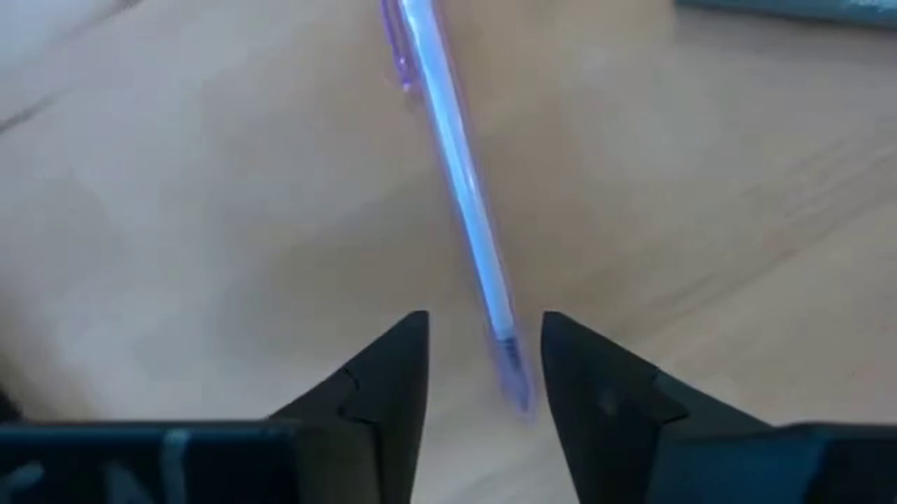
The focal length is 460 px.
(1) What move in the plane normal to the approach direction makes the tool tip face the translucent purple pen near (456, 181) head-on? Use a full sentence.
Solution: For a straight-on approach to the translucent purple pen near (456, 181), shift the end effector 0.9 cm left and 3.4 cm up.
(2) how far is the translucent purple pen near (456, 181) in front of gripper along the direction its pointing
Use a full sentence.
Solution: Moving straight along its axis, the tool tip reaches the level of the translucent purple pen near (456, 181) after 1.8 cm.
